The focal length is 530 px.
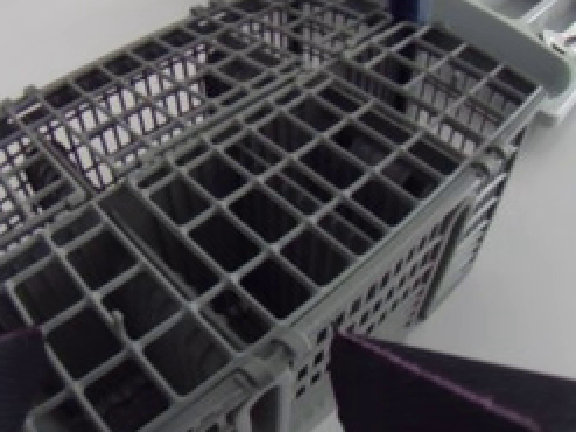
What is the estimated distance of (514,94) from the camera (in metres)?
0.188

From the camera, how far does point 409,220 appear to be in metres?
0.156

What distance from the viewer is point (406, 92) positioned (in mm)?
190

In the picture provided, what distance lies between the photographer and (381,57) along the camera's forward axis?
20.1 cm

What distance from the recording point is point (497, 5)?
449 mm

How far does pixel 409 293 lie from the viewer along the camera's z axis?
20.4 cm

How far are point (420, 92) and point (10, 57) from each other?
41.5 centimetres

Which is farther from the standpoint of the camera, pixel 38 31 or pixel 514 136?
pixel 38 31

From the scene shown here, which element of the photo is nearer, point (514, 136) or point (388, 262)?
point (388, 262)

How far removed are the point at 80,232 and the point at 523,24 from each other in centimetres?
39.4

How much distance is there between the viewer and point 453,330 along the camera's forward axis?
10.18 inches

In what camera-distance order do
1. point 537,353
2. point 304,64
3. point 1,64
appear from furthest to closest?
point 1,64
point 537,353
point 304,64

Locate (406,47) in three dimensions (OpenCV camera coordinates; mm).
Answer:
(51, -69, 209)

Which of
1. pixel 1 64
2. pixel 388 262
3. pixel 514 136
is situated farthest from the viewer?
pixel 1 64

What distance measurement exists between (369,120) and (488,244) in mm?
150

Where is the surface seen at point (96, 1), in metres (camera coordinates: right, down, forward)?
(-0.202, -0.235, 0.513)

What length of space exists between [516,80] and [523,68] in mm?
237

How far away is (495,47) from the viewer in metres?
0.407

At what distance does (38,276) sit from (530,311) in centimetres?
24.3

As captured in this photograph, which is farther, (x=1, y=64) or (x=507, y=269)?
(x=1, y=64)

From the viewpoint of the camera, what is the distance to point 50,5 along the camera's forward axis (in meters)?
0.513

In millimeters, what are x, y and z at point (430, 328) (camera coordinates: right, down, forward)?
(74, 57, 260)

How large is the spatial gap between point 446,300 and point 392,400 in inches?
8.07
